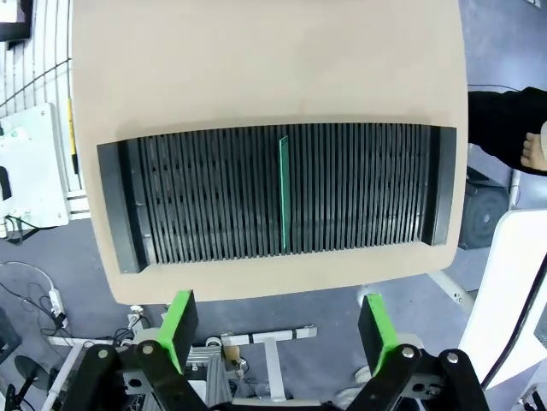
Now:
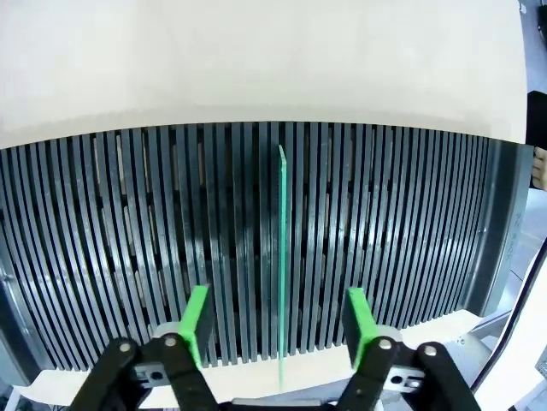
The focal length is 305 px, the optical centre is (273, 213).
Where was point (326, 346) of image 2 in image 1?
[319, 250]
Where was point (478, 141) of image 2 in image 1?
[411, 127]
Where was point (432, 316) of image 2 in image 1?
[394, 242]
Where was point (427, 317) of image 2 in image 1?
[389, 241]
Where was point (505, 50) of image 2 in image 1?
[444, 62]
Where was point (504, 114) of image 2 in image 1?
[443, 107]
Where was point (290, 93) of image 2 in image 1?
[293, 109]
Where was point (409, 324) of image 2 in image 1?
[376, 244]
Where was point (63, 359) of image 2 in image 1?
[165, 255]
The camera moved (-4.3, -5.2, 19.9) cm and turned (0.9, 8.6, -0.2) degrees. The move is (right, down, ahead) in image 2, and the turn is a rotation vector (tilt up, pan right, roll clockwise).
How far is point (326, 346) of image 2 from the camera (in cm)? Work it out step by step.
Same point in image 1: (319, 250)
Lens distortion: too large to triangulate
Estimated depth: about 24.1 cm
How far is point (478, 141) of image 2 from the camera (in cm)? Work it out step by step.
Same point in image 1: (411, 127)
Lens distortion: too large to triangulate
Estimated depth: about 22.0 cm
